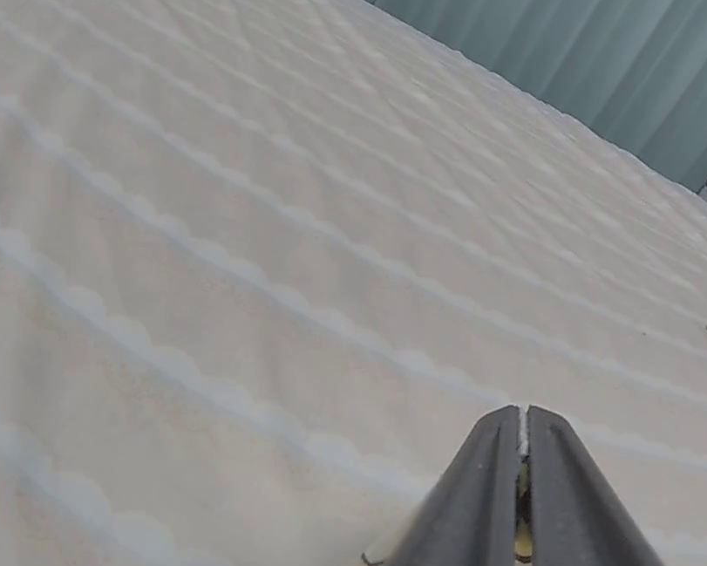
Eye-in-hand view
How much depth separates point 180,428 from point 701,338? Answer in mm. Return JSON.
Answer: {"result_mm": 211}
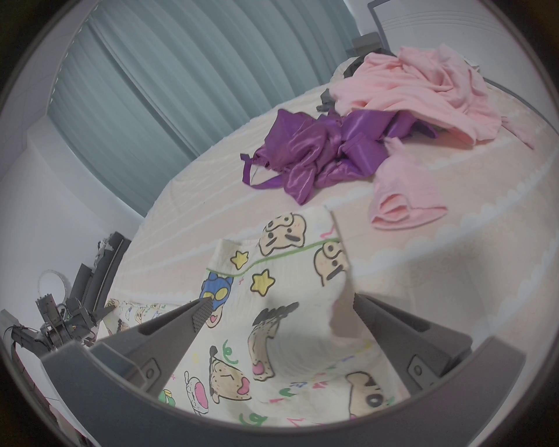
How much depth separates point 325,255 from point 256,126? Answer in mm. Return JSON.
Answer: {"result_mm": 480}
